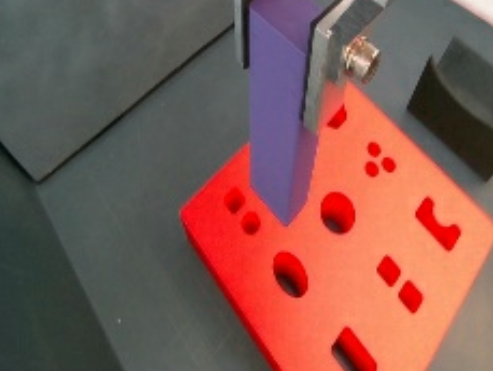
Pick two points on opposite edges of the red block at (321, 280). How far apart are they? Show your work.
Physical size ≈ 23.2 cm
Opposite edges: (258, 344), (436, 166)
Apparent size = √((436 − 258)² + (344 − 166)²) = 252 px
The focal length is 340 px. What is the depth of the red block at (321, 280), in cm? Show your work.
Distance from the camera = focal length × physical size ÷ apparent size = 340 × 23.2 ÷ 252 = 31.3 cm
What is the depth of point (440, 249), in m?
0.32
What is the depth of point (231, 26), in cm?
51.2
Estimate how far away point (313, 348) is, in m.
0.28
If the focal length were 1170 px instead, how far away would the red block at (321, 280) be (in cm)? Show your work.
Distance from the camera = focal length × physical size ÷ apparent size = 1170 × 23.2 ÷ 252 = 107.7 cm
